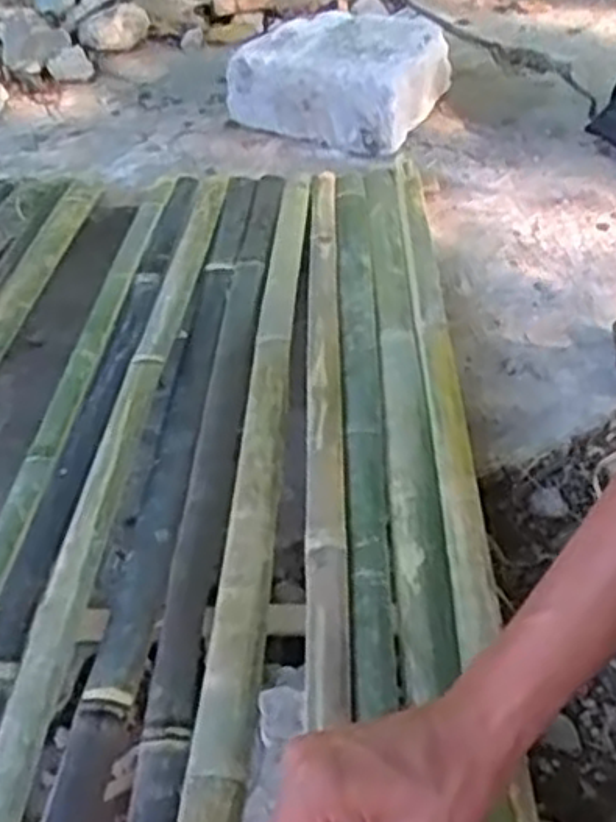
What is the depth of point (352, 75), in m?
1.15
